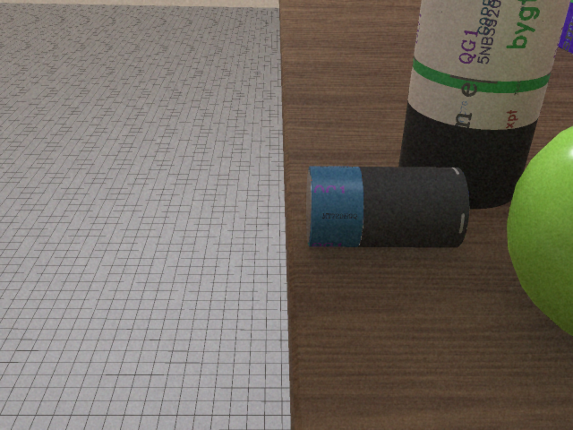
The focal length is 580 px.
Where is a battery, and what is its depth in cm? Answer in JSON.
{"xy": [386, 207], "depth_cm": 22.0}
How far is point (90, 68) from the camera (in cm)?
321.4
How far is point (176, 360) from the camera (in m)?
1.39
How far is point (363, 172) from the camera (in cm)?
22.7
